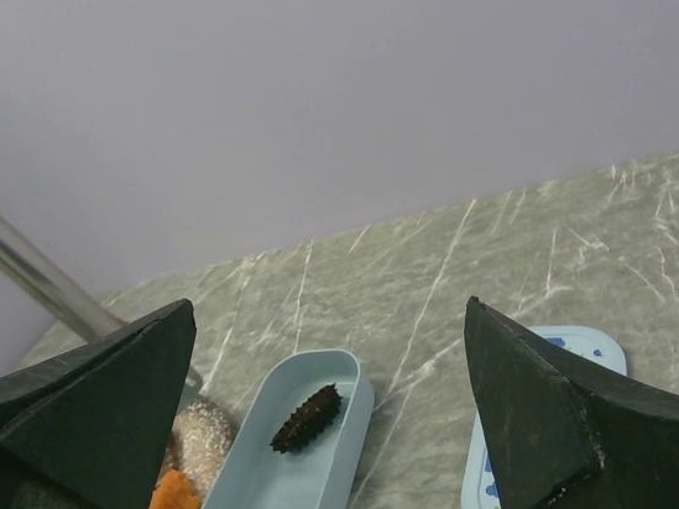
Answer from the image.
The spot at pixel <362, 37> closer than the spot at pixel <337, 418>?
No

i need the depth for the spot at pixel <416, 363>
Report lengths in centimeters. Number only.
44.9

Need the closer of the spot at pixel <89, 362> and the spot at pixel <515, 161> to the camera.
spot at pixel <89, 362>

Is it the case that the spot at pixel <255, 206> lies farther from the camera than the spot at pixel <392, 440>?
Yes

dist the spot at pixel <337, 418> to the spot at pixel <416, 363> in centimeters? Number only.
8.7

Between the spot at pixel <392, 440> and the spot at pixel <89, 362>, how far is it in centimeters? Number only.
33.9

